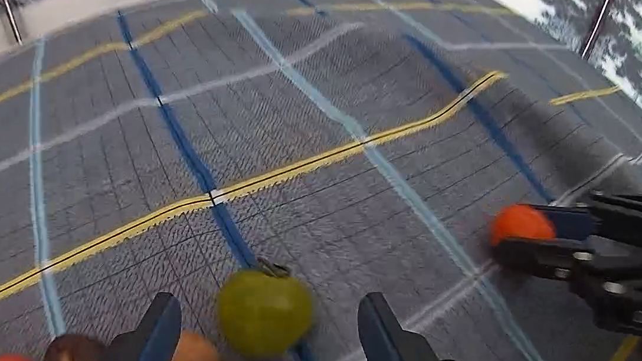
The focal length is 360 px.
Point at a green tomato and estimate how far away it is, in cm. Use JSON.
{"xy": [264, 311], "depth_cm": 13.2}
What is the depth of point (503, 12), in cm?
45.9
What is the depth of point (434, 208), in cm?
19.8
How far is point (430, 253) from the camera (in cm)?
18.0
